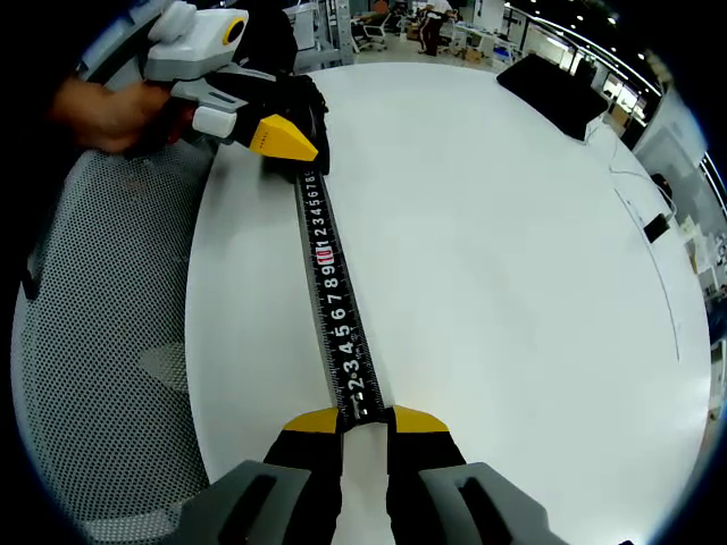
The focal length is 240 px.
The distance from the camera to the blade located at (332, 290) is 13.3 cm.
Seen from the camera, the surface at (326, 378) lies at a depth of 13.4 cm.
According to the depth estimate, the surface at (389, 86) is 27.3 cm from the camera.
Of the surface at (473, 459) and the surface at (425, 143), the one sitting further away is the surface at (425, 143).
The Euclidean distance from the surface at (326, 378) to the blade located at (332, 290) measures 5.3 cm.
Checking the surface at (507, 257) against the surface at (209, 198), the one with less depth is the surface at (507, 257).
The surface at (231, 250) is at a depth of 17.0 cm.
